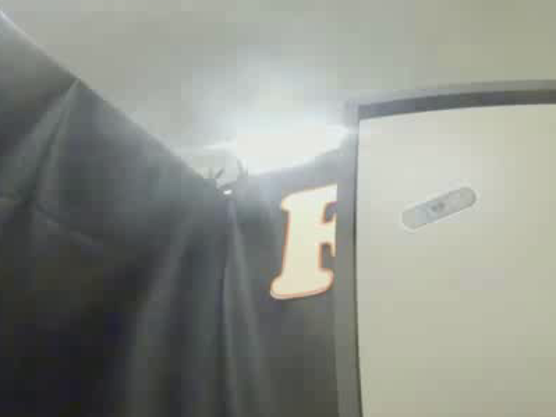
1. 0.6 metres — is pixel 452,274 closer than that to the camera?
yes
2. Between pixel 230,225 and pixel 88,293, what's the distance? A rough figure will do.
That's roughly 50 centimetres.
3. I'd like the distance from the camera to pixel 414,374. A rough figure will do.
26 centimetres or so.
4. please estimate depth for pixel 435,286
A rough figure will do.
Approximately 28 centimetres.
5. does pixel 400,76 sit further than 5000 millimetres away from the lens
no
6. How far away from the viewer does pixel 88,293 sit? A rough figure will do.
Somewhere near 78 centimetres.
